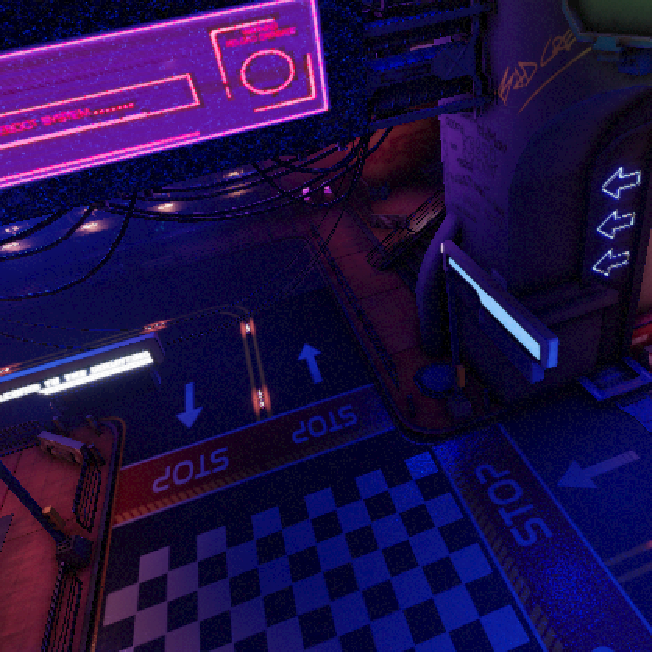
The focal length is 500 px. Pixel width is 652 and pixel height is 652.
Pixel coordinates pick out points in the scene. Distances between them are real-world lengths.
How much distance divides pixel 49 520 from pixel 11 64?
1273 cm

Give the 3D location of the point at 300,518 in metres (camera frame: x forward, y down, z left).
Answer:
(16.80, 6.24, 0.76)

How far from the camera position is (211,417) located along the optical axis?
70.8 ft

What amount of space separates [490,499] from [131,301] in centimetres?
2395

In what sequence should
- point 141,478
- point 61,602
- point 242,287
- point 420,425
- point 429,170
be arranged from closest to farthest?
point 61,602 < point 420,425 < point 141,478 < point 242,287 < point 429,170

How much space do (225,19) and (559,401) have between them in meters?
16.3

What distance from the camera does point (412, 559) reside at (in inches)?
586

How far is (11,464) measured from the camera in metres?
21.6

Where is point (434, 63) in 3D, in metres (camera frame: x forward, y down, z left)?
(12.19, -6.72, -2.80)

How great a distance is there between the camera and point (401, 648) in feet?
43.2

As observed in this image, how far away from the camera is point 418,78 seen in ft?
41.7

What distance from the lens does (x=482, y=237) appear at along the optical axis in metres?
16.5

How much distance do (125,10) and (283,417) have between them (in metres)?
15.0

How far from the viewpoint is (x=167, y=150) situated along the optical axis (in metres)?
11.6

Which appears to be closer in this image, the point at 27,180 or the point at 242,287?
the point at 27,180

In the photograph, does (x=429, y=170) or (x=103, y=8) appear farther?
(x=429, y=170)

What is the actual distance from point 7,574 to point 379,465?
12515 mm

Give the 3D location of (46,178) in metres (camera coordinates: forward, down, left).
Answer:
(11.42, -3.31, 6.16)

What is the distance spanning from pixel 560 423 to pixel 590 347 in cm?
300

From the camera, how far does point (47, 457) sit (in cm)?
2144

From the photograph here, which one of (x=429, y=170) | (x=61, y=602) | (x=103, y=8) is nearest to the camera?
(x=103, y=8)

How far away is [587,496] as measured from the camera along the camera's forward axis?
1512cm
